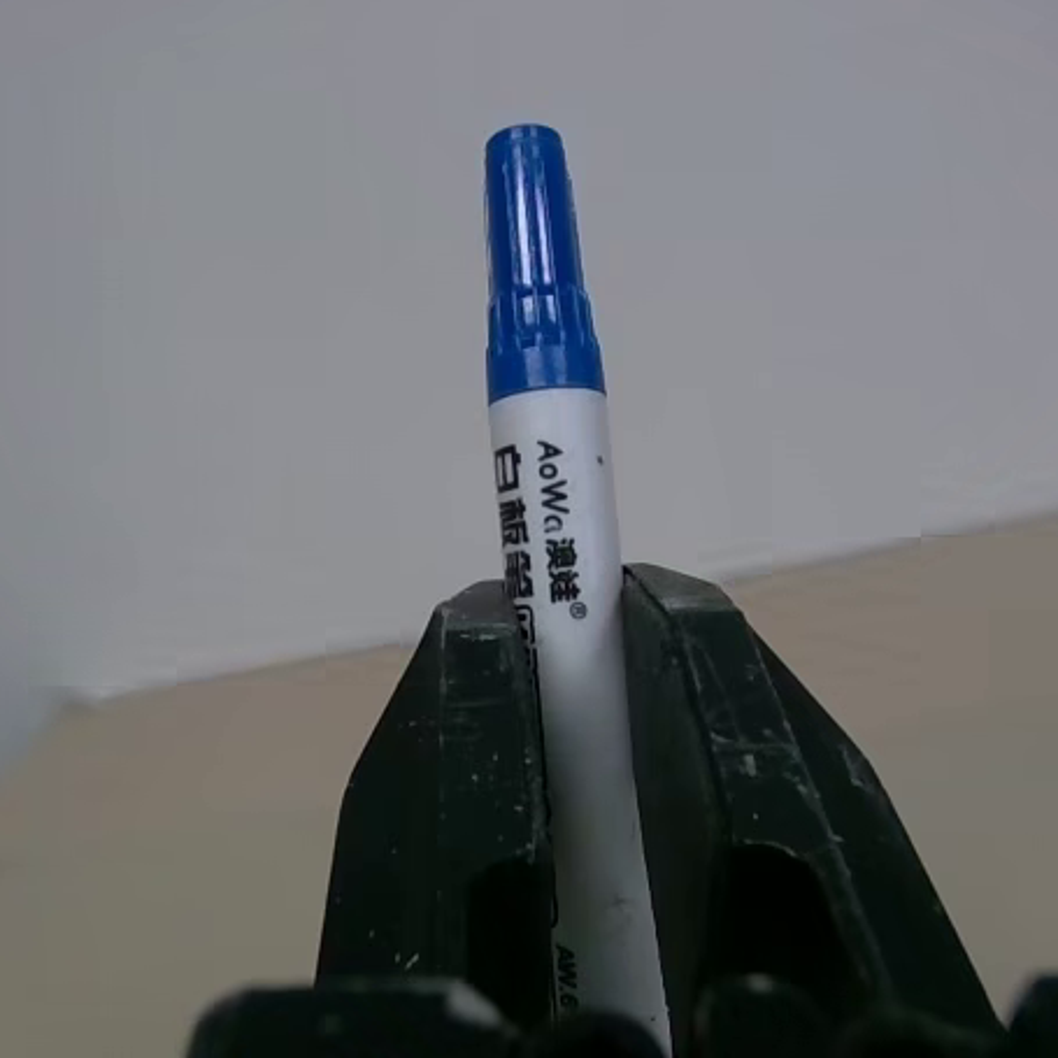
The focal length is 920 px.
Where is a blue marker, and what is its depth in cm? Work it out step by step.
Pixel: (545, 366)
Endpoints: (511, 595), (619, 584)
Span in pixels = sqrt((619 - 511)^2 + (595 - 584)^2) = 109 px
Real span ≈ 1.1 cm
Depth = focal length * real span / span in pixels = 920 * 1.1 / 109 = 9.3 cm
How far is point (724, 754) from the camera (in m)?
0.06
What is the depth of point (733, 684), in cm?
7.0
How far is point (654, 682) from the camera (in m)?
0.08
